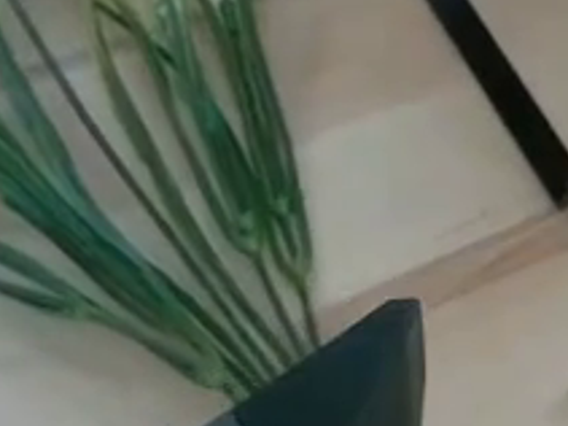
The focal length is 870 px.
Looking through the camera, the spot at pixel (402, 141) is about 23.5 cm away.
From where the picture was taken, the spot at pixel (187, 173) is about 23.6 cm away.
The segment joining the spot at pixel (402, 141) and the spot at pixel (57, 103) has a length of 8.8 cm.
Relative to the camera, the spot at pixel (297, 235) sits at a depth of 22.6 cm.
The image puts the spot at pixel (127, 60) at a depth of 25.0 cm.
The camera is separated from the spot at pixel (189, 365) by 21.4 cm.
